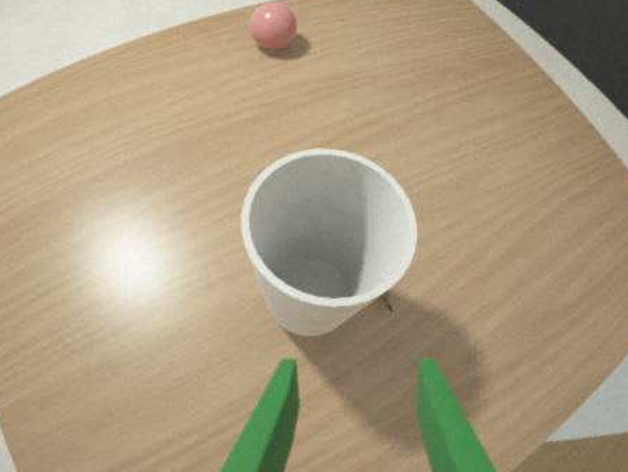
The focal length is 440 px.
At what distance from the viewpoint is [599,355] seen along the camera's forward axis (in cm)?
26.1

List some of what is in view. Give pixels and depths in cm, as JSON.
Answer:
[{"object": "cup", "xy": [325, 237], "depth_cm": 24.7}, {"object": "ball", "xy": [273, 26], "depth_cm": 32.2}]

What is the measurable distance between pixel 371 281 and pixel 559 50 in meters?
0.58

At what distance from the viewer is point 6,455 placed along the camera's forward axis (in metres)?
0.20

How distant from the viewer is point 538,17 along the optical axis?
559mm

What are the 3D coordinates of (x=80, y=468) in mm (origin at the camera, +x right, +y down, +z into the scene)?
(-133, 126, 199)

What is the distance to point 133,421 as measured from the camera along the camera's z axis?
0.22 m

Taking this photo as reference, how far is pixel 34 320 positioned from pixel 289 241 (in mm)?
167

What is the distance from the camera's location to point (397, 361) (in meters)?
0.25

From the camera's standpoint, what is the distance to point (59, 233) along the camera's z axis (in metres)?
0.26

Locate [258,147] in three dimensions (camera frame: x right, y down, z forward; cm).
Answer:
(-4.0, -6.2, 30.5)

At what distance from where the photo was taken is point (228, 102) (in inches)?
12.66

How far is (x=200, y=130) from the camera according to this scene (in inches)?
12.08
